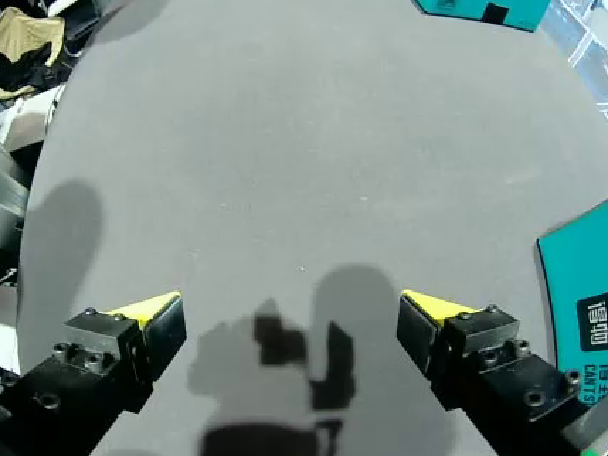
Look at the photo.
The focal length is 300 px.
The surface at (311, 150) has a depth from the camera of 29.6 cm.
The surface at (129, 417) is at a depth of 21.0 cm.
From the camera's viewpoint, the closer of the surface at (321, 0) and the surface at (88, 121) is the surface at (88, 121).
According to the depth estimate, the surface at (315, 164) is 29.1 cm from the camera.
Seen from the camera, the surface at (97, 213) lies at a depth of 27.2 cm.
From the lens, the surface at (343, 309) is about 25.0 cm away.
